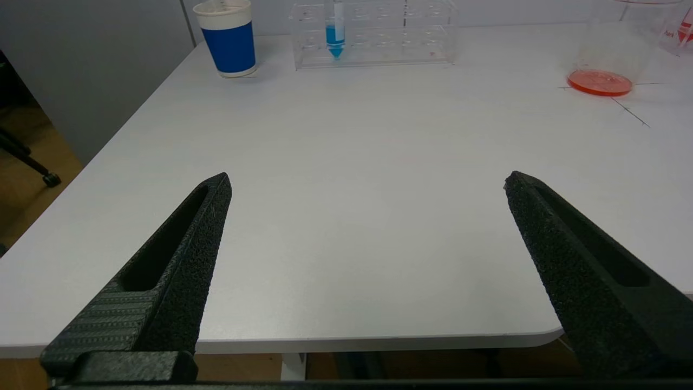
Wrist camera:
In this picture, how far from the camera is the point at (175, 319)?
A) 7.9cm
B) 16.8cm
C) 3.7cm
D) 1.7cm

A

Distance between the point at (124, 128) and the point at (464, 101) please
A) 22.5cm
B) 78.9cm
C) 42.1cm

C

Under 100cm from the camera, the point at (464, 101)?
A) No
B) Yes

B

